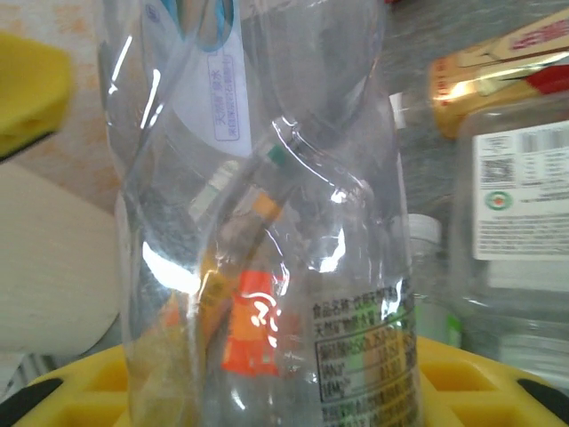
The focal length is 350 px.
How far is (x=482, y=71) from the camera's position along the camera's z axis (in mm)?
233

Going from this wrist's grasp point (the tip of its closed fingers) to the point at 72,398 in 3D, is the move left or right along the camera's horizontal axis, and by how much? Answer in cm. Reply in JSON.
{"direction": "left", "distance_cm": 3.7}

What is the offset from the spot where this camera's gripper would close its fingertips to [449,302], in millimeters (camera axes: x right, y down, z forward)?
(93, 18, 106)

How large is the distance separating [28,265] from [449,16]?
55.0 cm

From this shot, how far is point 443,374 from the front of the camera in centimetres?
7.1

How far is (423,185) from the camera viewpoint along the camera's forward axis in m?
0.294

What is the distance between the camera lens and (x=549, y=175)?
7.53 inches

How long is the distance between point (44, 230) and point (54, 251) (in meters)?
0.028

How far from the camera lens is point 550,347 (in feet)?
0.650

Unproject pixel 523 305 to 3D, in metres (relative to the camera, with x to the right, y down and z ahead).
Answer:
(0.144, 0.058, 0.210)

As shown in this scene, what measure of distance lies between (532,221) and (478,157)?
0.052 metres

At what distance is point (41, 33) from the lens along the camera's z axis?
0.574 m

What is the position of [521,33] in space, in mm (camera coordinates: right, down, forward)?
(152, -116, 225)

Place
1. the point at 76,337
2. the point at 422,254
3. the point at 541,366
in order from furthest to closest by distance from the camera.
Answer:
the point at 76,337, the point at 422,254, the point at 541,366

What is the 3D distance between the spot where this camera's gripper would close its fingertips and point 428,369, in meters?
0.037

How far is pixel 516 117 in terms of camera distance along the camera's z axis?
0.216 m

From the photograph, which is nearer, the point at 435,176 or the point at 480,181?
the point at 480,181

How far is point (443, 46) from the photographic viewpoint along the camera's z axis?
34.8cm

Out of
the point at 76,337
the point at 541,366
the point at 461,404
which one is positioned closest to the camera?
the point at 461,404

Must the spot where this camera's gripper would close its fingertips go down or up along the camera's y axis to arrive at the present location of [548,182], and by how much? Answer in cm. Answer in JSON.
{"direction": "up", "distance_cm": 5.1}

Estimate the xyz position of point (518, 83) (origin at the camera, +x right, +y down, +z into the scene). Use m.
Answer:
(0.148, -0.082, 0.221)

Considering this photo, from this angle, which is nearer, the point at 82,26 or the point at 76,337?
the point at 76,337

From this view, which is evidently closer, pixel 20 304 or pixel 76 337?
pixel 20 304

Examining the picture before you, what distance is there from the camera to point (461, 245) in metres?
0.203

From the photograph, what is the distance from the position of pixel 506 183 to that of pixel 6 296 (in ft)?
1.667

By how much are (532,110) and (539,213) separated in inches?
2.74

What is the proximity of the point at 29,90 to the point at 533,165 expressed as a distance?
0.250 m
